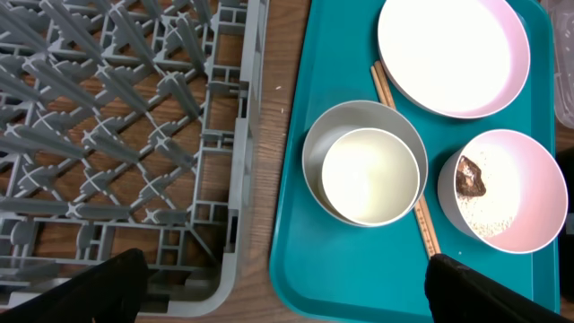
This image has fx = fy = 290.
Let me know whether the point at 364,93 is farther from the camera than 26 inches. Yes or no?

no

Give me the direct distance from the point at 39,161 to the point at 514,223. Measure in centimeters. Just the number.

49.2

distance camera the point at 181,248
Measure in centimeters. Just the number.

27.5

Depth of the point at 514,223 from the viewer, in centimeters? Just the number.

30.7

